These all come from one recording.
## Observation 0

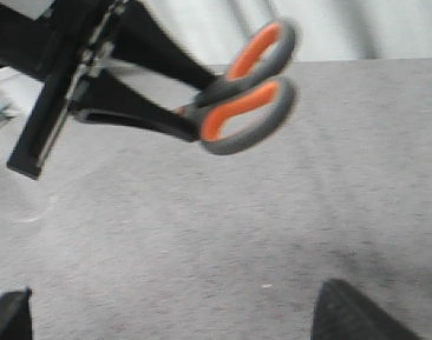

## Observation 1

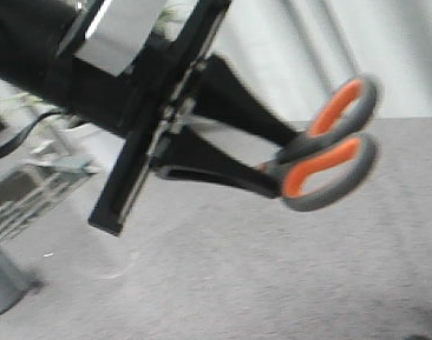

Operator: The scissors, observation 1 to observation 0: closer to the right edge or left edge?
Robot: left edge
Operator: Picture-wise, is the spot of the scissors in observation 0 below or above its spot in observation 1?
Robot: above
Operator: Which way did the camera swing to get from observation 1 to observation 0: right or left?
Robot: right
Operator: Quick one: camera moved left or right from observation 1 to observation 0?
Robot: right
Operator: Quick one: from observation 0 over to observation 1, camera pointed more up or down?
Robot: up
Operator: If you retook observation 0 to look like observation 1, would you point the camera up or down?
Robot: up
